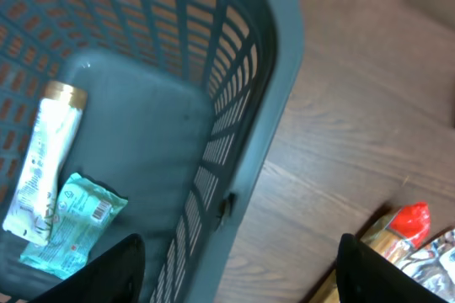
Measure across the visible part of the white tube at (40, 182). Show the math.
Actual size: about 21.1 cm
Opposite edges: (24, 238), (70, 86)
Size in the image = sqrt((70 - 24)^2 + (238 - 86)^2) = 159 px
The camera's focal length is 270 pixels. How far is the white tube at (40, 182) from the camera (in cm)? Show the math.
Depth = focal length * actual size / size in the image = 270 * 21.1 / 159 = 35.8 cm
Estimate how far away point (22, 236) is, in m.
0.360
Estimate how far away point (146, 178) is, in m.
0.403
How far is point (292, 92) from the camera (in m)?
0.466
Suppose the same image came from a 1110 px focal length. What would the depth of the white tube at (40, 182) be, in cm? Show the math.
Depth = focal length * actual size / size in the image = 1110 * 21.1 / 159 = 147.3 cm
